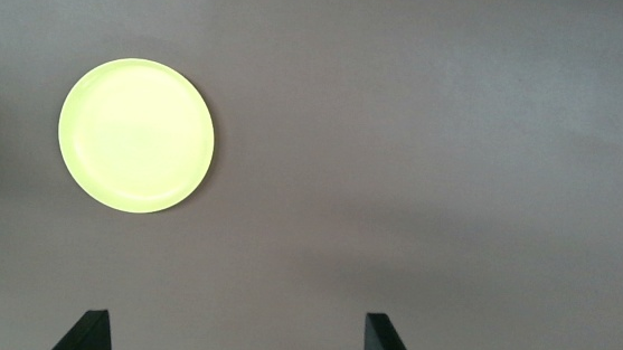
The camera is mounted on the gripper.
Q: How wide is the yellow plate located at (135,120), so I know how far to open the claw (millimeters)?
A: Approximately 184 mm
